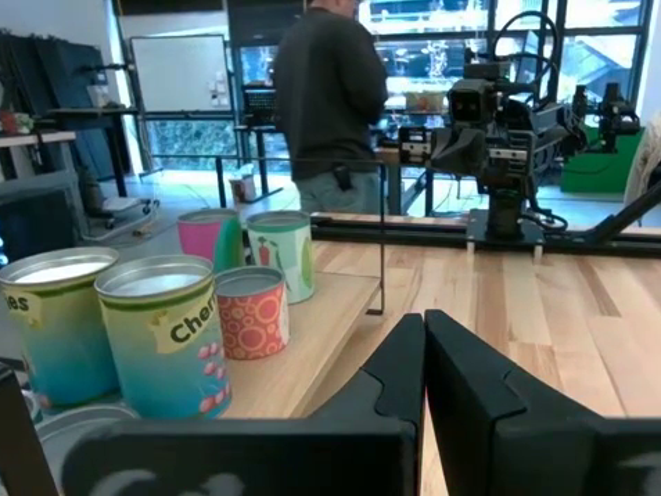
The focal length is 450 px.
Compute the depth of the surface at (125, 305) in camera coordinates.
26.6 cm
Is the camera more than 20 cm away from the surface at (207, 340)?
Yes
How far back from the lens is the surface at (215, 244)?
47.5 cm
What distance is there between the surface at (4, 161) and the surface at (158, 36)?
178.1 cm
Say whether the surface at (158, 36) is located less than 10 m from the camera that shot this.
Yes
